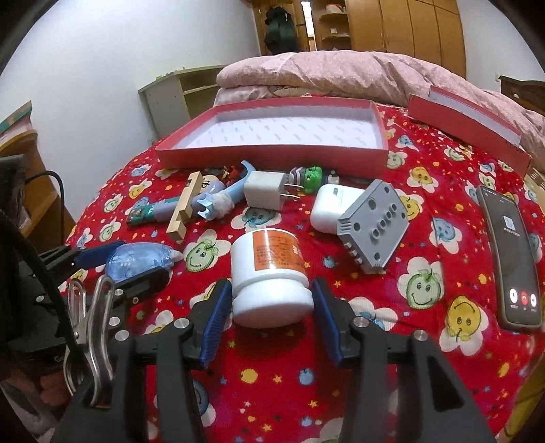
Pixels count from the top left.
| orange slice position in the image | orange slice not visible |
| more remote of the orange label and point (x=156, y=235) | point (x=156, y=235) |
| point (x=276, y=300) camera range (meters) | 0.084 |
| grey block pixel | (x=375, y=222) |
